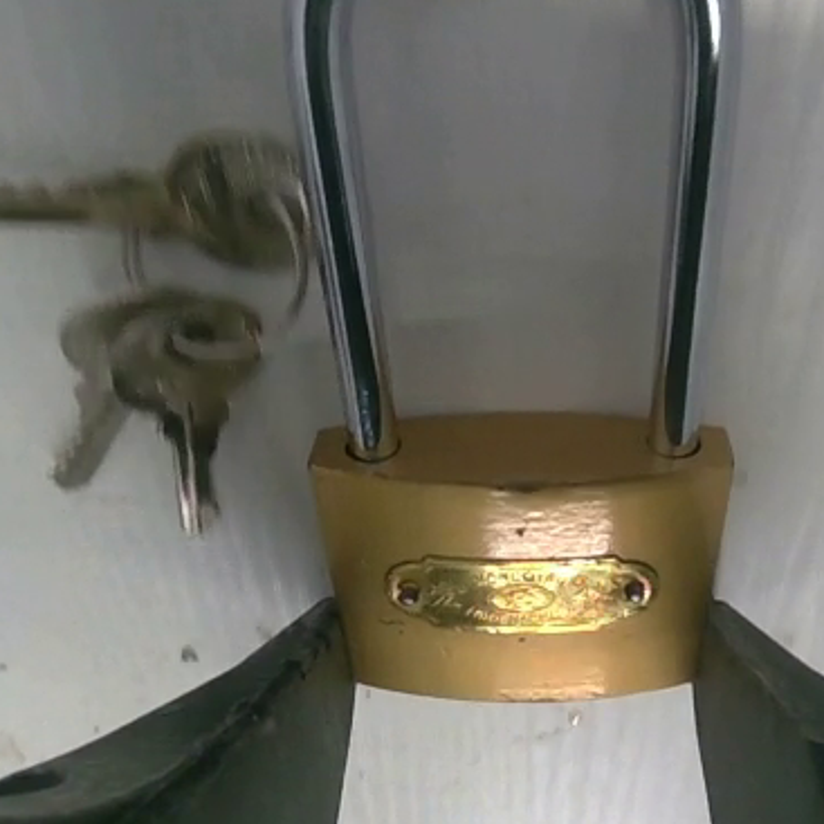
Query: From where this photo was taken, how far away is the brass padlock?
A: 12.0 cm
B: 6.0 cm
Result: A
